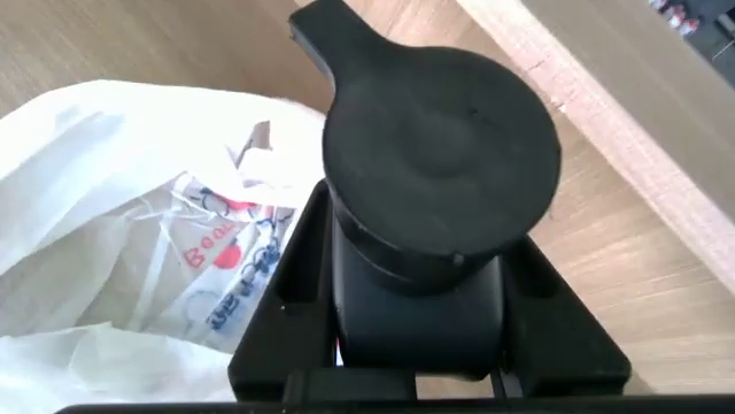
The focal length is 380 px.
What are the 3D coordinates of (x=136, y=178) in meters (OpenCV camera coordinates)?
(-0.201, -0.024, 0.324)

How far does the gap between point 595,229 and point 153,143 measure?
46.1 centimetres

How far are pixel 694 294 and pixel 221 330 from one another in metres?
0.477

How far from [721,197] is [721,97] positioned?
11.3 cm

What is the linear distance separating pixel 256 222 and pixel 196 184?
6.7cm

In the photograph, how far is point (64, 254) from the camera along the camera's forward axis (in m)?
0.288

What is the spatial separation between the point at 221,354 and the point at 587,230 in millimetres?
403

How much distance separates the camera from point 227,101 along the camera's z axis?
0.288 m

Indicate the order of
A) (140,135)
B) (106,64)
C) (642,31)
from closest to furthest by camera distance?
(642,31)
(140,135)
(106,64)

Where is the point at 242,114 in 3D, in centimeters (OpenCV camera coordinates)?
(-10.4, -7.7, 31.4)

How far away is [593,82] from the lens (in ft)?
0.651

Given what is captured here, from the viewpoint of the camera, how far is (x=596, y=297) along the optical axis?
1.556 feet

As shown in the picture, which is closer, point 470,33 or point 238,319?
point 238,319

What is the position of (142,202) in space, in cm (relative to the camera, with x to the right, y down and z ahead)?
(-19.8, -0.3, 33.0)

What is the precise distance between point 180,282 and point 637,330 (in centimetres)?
53.0

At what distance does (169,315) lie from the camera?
1.004ft

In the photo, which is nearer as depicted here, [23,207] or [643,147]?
[643,147]

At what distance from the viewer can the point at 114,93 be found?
270 millimetres

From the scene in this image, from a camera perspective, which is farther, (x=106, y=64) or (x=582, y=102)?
(x=106, y=64)

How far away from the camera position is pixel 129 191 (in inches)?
12.70

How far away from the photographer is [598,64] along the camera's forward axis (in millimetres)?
206

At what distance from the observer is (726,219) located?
19.6cm

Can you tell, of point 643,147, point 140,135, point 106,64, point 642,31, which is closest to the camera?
point 643,147
